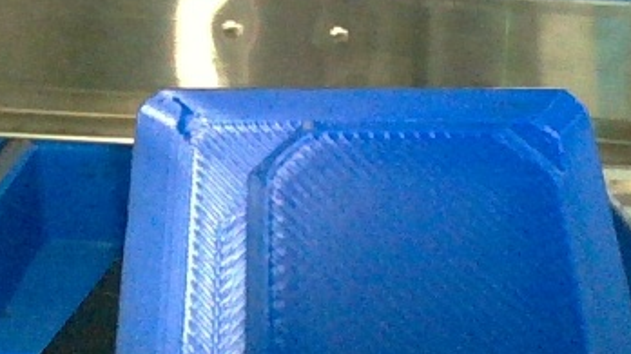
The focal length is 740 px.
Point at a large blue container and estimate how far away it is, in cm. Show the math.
Pixel: (374, 307)
Edge pixels: (122, 298), (628, 298)
Size in the image = 628 − 122 = 506 px
Physical size ≈ 4.3 cm
Distance from the camera = focal length × physical size ÷ size in the image = 740 × 4.3 ÷ 506 = 6.3 cm
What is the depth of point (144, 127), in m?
0.07
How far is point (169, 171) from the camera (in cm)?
6.4
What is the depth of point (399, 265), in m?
0.06
